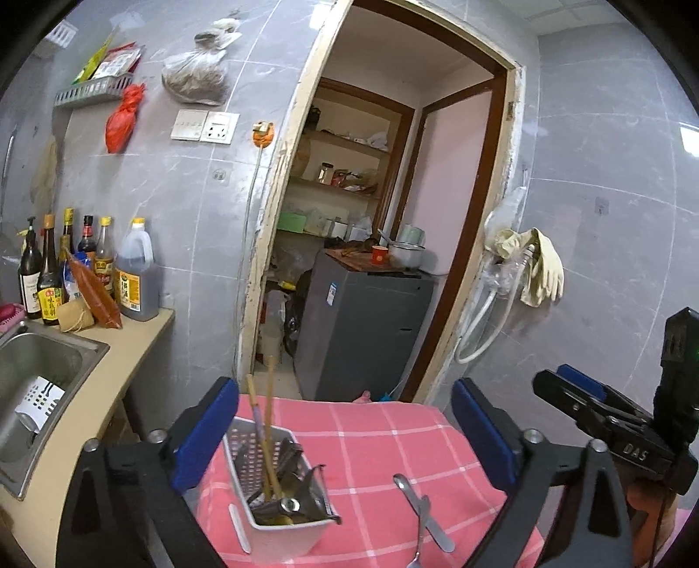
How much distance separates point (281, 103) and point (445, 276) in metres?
1.075

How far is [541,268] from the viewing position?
645mm

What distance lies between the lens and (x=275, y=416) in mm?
423

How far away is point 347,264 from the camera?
4.052 feet

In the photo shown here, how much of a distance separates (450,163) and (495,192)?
2.163 ft

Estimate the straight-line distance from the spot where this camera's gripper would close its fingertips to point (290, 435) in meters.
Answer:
0.168

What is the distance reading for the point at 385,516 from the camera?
0.954 ft

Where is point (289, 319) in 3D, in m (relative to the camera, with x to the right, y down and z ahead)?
(-0.390, 0.108, 1.848)

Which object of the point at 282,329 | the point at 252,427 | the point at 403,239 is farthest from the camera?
the point at 282,329

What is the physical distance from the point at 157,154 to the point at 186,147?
0.290 feet

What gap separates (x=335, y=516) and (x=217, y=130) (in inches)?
29.64

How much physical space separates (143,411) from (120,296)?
502 millimetres

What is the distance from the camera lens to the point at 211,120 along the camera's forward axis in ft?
1.601

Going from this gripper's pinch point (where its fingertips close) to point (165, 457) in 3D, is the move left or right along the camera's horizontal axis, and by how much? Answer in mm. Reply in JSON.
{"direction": "left", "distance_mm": 57}

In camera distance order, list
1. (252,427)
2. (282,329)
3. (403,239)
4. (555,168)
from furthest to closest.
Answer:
(282,329) > (403,239) > (555,168) > (252,427)

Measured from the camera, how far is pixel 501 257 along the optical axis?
0.792 m

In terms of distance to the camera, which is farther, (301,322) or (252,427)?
(301,322)

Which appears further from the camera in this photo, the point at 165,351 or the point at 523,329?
the point at 523,329

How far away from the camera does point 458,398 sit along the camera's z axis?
10.8cm

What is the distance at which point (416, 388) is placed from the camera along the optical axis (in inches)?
42.52

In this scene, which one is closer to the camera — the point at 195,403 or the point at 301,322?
the point at 195,403

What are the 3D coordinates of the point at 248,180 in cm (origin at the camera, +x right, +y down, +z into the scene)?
(-24.1, -30.7, 58.7)

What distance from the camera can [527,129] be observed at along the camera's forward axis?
0.685 metres

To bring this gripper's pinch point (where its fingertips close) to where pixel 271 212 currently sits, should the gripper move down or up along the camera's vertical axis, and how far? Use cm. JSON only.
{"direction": "up", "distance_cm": 27.1}

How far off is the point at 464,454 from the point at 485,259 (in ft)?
2.182

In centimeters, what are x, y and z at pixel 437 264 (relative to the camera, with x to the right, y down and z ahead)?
(48.7, -21.2, 136.1)

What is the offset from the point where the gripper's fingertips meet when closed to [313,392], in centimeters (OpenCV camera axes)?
(-16.5, 42.5, 122.2)
